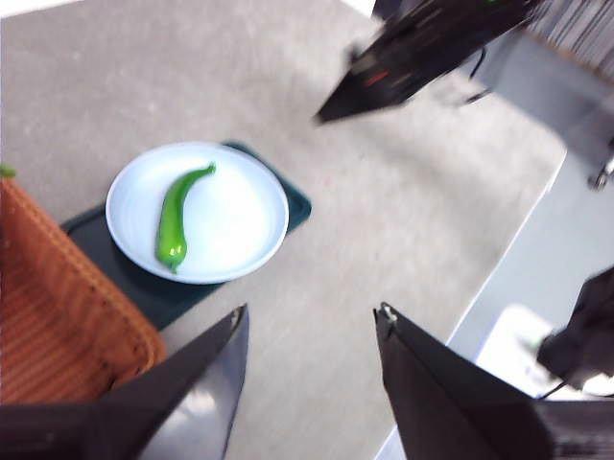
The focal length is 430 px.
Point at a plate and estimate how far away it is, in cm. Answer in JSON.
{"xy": [235, 208], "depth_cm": 55.3}
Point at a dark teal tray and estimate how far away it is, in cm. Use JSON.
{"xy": [163, 299], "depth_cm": 45.6}
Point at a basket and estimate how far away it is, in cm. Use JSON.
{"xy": [75, 339], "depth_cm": 40.7}
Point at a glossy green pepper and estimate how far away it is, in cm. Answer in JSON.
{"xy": [171, 246], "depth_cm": 46.5}
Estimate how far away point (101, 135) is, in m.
0.577
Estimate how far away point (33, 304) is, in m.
0.417
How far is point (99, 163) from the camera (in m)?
0.549
